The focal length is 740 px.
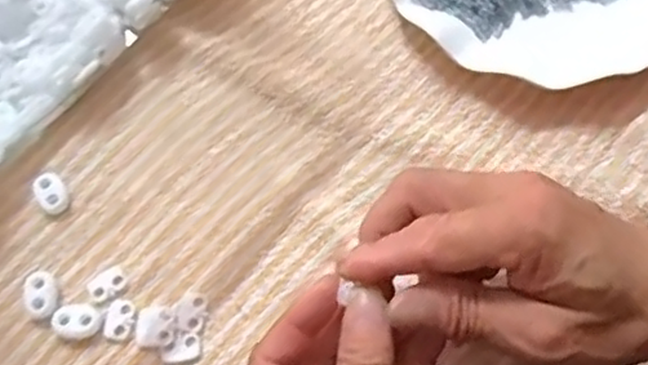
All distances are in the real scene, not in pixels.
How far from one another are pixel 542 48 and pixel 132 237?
238 mm

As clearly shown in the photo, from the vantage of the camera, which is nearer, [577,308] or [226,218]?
[577,308]

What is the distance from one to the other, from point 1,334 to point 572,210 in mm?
274

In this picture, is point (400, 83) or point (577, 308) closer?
point (577, 308)

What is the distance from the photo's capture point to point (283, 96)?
0.400m

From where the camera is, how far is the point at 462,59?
1.260 feet

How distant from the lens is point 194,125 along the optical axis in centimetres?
39.9

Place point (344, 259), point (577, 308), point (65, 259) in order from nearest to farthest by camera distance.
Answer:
point (577, 308)
point (344, 259)
point (65, 259)

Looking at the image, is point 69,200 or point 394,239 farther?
point 69,200

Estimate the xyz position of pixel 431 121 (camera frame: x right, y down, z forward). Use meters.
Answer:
(0.058, -0.032, 0.391)

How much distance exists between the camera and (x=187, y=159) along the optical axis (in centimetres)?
39.3

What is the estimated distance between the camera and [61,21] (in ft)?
1.306

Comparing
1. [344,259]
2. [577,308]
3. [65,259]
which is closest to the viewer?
[577,308]

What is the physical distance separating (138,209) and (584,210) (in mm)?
222

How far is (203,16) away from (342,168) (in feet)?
0.403

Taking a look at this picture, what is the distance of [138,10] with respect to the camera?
15.85 inches

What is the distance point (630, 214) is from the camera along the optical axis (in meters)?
0.365

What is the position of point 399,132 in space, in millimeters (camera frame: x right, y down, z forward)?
(40, -27, 389)

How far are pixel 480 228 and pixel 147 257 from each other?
180mm

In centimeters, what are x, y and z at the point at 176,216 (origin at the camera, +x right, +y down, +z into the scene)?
(-7.5, 1.7, 38.3)

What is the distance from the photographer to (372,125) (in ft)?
1.287

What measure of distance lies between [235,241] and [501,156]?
0.144m

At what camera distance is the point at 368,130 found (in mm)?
391
